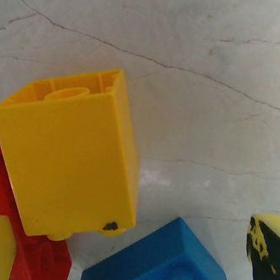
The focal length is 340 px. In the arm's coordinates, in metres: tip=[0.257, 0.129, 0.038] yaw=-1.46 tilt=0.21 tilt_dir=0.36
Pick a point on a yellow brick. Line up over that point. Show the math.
Yellow brick: at (68, 155)
Going straight down, the gripper lands at: (129, 231)
Offset right in the picture ≈ -0.014 m
Offset up in the picture ≈ 0.024 m
Picture right, in the arm's axes = (cos(yaw), sin(yaw)) = (cos(-1.46), sin(-1.46)) = (0.111, -0.994)
Picture up, in the arm's axes = (-sin(yaw), cos(yaw)) = (0.994, 0.111)
Move = offset right × picture right + offset up × picture up = -0.014 × (0.111, -0.994) + 0.024 × (0.994, 0.111) = (0.022, 0.017) m
Goal = tip + move = (0.257, 0.129) + (0.022, 0.017) = (0.279, 0.146) m
Distance to move = √(0.022² + 0.017²) = 0.028 m
Lined up before moving (within 0.02 m)? 0.028 ≥ 0.02, so no
